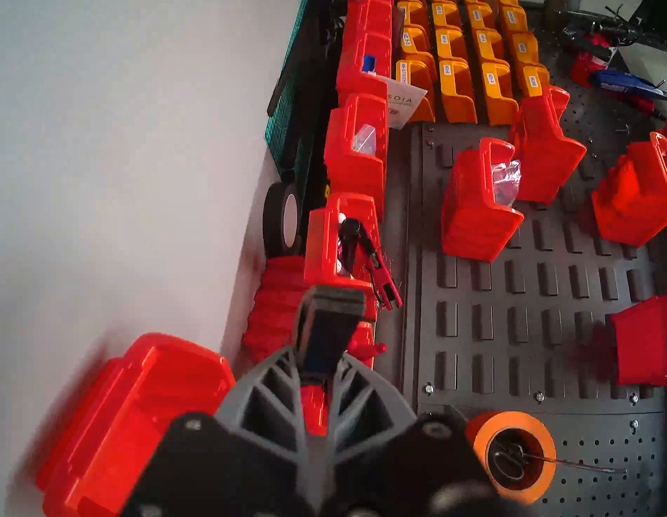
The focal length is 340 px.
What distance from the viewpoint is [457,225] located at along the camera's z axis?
1.427 ft

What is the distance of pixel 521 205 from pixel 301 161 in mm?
373

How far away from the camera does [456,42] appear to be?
64.2 centimetres

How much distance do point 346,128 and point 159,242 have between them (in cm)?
26.6

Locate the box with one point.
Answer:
(133, 429)

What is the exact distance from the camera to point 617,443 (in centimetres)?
39.7

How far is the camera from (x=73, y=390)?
162 millimetres

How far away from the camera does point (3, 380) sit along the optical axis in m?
0.120

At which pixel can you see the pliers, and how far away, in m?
(379,271), 0.357 m

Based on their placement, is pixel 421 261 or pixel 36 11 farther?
pixel 421 261

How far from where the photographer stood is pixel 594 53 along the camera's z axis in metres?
0.511

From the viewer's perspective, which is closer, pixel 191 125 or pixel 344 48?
pixel 191 125

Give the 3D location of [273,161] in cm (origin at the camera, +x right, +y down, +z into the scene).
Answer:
(-8.5, -13.9, 47.8)

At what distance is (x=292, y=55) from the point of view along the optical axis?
1.709 feet

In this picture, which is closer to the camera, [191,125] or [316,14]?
[191,125]

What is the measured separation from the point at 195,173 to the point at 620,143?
2.460 ft

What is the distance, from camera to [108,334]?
0.190 meters

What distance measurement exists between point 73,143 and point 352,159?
0.295 metres

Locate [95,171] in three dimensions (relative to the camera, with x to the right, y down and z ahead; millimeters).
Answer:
(-131, -49, 172)
